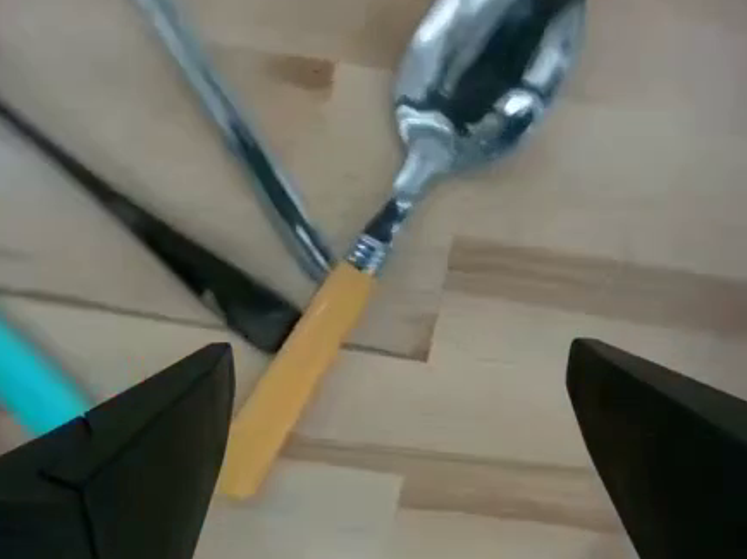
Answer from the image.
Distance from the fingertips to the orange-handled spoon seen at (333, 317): 0.068 m.
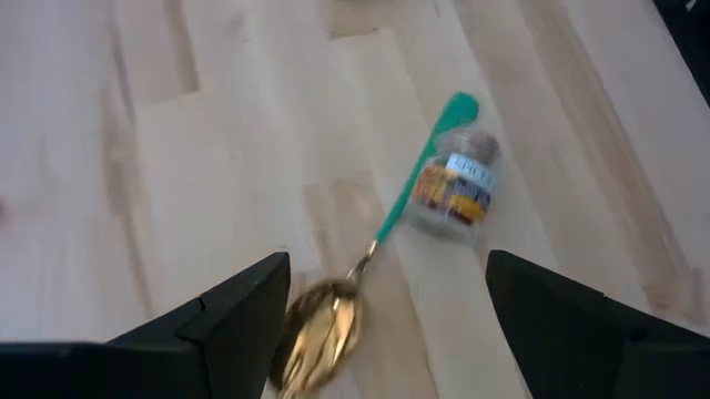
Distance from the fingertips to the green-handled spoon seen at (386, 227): 0.103 m.
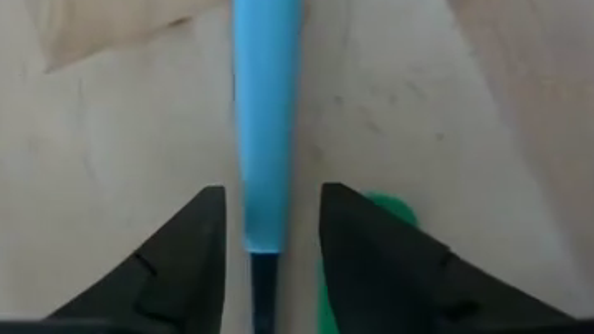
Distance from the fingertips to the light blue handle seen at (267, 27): 0.037 m.
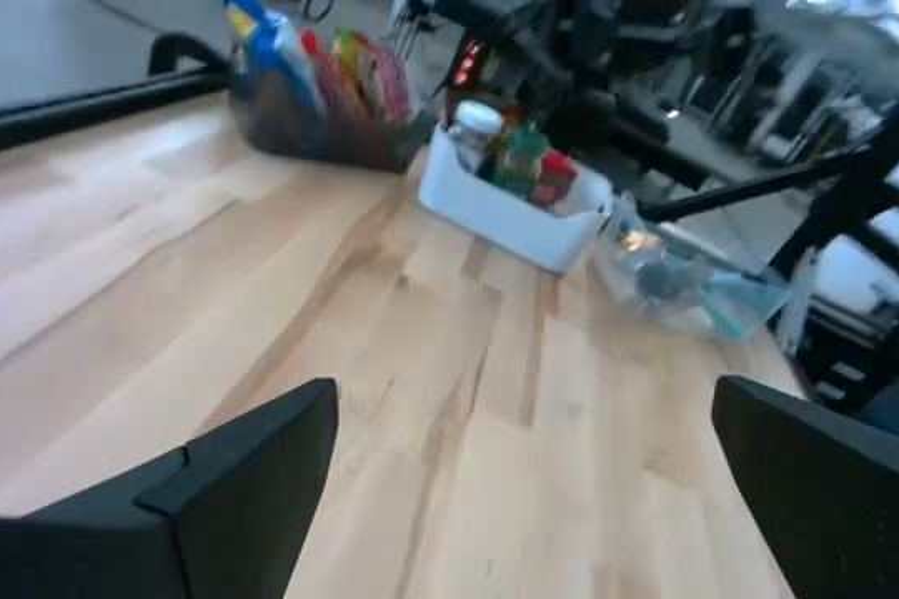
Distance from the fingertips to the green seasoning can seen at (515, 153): 0.442 m.
